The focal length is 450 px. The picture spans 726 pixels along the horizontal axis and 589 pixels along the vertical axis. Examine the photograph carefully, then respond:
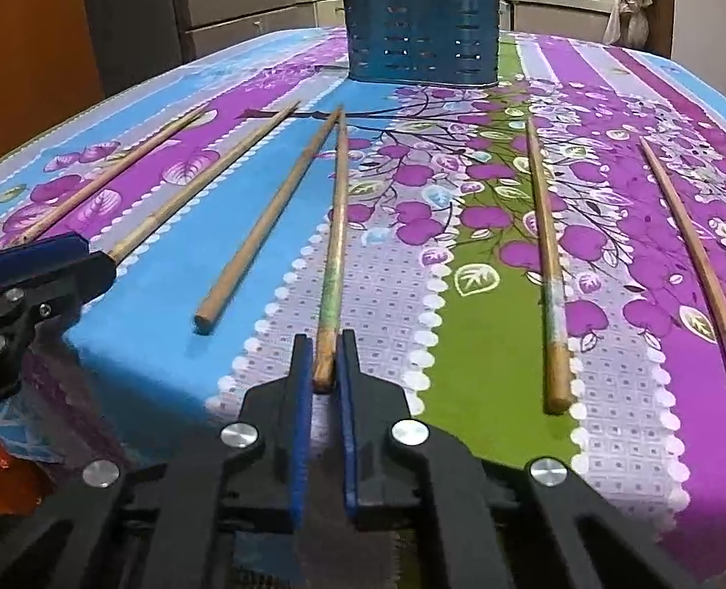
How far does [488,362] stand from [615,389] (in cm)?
4.2

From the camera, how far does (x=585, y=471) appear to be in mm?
100

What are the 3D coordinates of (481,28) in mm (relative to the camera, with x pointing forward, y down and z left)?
(324, -224, -107)

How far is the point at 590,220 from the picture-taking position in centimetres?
18.8

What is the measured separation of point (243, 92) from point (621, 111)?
1.160ft

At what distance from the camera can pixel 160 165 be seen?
265mm

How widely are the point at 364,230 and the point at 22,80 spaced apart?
93.9 centimetres

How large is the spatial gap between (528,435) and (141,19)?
3.793ft

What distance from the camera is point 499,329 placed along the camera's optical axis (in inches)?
5.61

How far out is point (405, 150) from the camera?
0.253m

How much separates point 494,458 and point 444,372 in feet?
0.106

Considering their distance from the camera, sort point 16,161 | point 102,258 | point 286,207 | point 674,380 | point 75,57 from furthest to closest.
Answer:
1. point 75,57
2. point 16,161
3. point 286,207
4. point 102,258
5. point 674,380

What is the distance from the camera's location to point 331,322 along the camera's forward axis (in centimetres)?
14.5

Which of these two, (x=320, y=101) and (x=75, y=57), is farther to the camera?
(x=75, y=57)

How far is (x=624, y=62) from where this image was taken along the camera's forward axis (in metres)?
0.498

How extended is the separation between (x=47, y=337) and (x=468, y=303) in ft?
0.538

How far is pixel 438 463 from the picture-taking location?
7.6 cm

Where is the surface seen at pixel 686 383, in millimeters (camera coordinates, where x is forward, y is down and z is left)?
(115, 32, -106)

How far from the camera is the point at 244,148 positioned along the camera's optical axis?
0.270m

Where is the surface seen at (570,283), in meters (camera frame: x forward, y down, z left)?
(0.157, -0.002, -0.079)

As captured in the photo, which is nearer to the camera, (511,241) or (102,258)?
(102,258)

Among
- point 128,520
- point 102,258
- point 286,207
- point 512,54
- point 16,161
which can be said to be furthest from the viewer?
point 512,54

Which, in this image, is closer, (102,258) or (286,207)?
(102,258)
